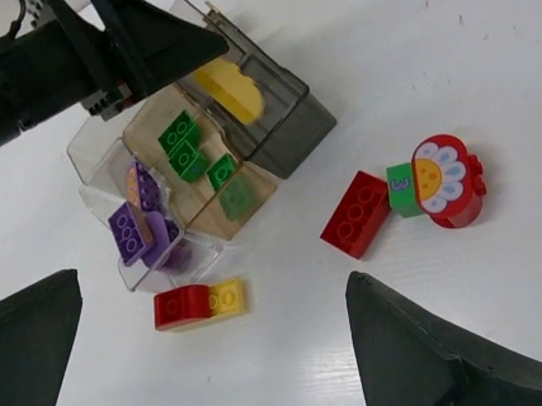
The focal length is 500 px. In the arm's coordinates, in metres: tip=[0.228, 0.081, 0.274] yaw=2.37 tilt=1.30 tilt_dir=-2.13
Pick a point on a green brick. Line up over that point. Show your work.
Green brick: at (399, 175)
Where the gripper would land: (452, 352)
Error right in the picture ≈ -0.011 m
Error up in the picture ≈ 0.126 m
Picture right, in the arm's axes = (cos(yaw), sin(yaw)) = (cos(2.37), sin(2.37)) = (-0.717, 0.697)
Picture up, in the arm's axes = (-sin(yaw), cos(yaw)) = (-0.697, -0.717)
Move = error right × picture right + error up × picture up = -0.011 × (-0.717, 0.697) + 0.126 × (-0.697, -0.717) = (-0.080, -0.098) m
Target = tip + move = (0.228, 0.081) + (-0.080, -0.098) = (0.148, -0.017) m
Length of the move = √((-0.080)² + (-0.098)²) = 0.127 m
Lined up already (within 0.02 m)? 0.127 ≥ 0.02, so no
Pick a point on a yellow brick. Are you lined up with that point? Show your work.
Yellow brick: at (226, 296)
Where the gripper would land: (452, 352)
Error right in the picture ≈ -0.188 m
Error up in the picture ≈ 0.060 m
Picture right, in the arm's axes = (cos(yaw), sin(yaw)) = (cos(2.37), sin(2.37)) = (-0.717, 0.697)
Picture up, in the arm's axes = (-sin(yaw), cos(yaw)) = (-0.697, -0.717)
Move = error right × picture right + error up × picture up = -0.188 × (-0.717, 0.697) + 0.060 × (-0.697, -0.717) = (0.093, -0.174) m
Target = tip + move = (0.228, 0.081) + (0.093, -0.174) = (0.321, -0.093) m
Length of the move = √(0.093² + (-0.174)²) = 0.197 m
Lined up (within 0.02 m)? 0.197 ≥ 0.02, so no
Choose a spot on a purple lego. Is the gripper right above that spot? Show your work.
Purple lego: at (133, 236)
Where the gripper would land: (452, 352)
Error right in the picture ≈ -0.266 m
Error up in the picture ≈ 0.120 m
Picture right, in the arm's axes = (cos(yaw), sin(yaw)) = (cos(2.37), sin(2.37)) = (-0.717, 0.697)
Picture up, in the arm's axes = (-sin(yaw), cos(yaw)) = (-0.697, -0.717)
Move = error right × picture right + error up × picture up = -0.266 × (-0.717, 0.697) + 0.120 × (-0.697, -0.717) = (0.107, -0.271) m
Target = tip + move = (0.228, 0.081) + (0.107, -0.271) = (0.335, -0.190) m
Length of the move = √(0.107² + (-0.271)²) = 0.291 m
Lined up (within 0.02 m)? 0.291 ≥ 0.02, so no
